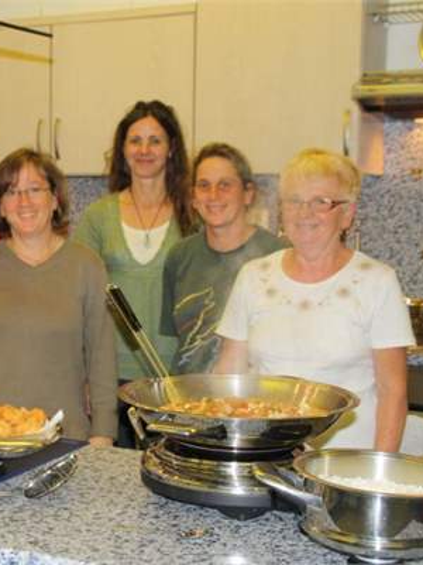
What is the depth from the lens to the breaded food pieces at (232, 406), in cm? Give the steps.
Opposite edges: (163, 409), (317, 410)
Actual size across the line of sight ≈ 27.6 cm
Size in the image = √((317 - 163)² + (410 - 409)²) = 154 px
Focal length ≈ 1020 px
Depth = focal length · actual size / size in the image = 1020 · 27.6 / 154 = 182.8 cm
